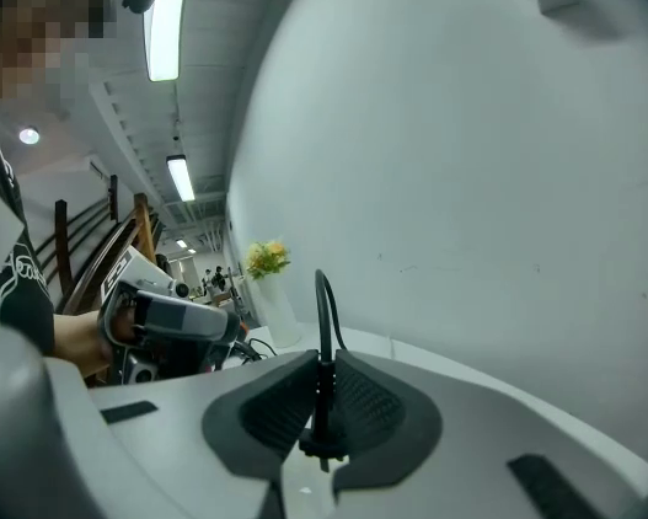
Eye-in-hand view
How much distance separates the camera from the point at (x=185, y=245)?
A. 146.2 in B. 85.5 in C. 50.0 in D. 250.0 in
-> A.
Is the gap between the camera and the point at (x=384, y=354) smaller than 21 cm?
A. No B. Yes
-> A.
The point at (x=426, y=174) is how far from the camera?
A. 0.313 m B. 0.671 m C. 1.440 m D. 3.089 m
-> A.
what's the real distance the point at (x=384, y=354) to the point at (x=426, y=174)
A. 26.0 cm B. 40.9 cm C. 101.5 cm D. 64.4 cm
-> B.
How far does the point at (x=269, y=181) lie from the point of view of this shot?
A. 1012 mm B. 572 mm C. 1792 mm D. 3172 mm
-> A.
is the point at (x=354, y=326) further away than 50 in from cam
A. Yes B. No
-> B.
